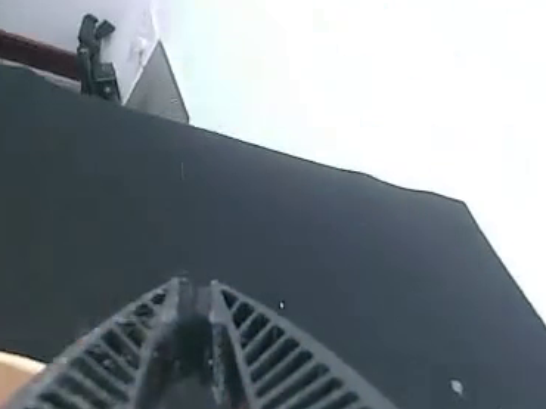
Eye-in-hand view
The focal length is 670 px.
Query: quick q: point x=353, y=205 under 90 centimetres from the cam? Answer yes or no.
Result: yes
